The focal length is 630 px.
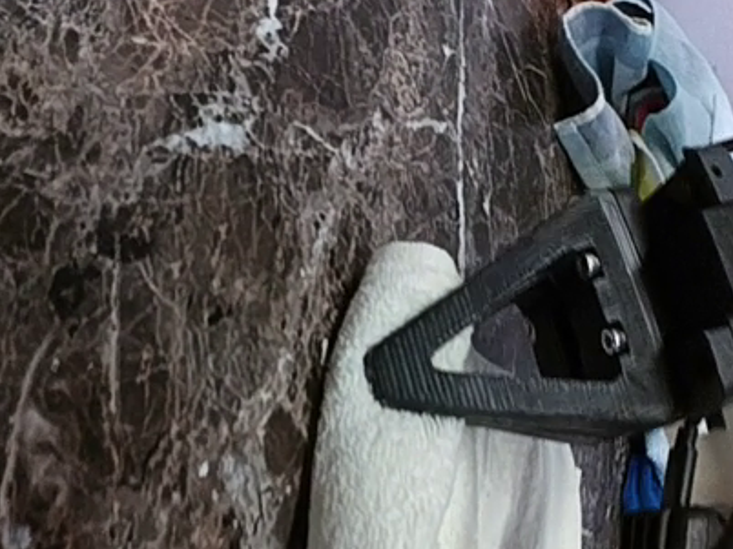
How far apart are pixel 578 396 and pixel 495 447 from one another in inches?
2.91

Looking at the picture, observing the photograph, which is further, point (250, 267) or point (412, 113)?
point (412, 113)

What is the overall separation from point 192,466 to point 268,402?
2.8 cm

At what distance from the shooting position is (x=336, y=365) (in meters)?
0.16

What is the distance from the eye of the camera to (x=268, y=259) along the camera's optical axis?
0.16 m

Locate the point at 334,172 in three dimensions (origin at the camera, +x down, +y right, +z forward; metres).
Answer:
(-0.031, -0.009, 0.186)

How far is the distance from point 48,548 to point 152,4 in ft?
0.40

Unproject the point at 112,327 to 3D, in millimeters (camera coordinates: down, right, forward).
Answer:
(10, -51, 117)

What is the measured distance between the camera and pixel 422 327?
0.16m

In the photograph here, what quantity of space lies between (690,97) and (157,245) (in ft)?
1.48

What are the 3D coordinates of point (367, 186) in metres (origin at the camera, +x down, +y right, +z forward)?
(-0.028, 0.000, 0.198)

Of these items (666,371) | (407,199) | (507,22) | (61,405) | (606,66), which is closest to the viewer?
(61,405)

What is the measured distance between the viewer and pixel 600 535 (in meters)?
0.37

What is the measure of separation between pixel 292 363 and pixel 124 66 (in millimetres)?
84

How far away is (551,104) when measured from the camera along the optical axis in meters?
0.39

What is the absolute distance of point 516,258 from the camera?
6.36 inches

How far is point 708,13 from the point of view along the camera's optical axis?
58.5 centimetres

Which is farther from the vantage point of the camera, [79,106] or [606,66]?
[606,66]

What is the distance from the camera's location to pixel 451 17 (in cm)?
28.0

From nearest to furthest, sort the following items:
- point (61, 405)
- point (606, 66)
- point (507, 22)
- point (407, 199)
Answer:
1. point (61, 405)
2. point (407, 199)
3. point (507, 22)
4. point (606, 66)

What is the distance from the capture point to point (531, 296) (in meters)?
0.19

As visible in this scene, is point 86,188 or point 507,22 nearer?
point 86,188

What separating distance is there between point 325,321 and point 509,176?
0.17m
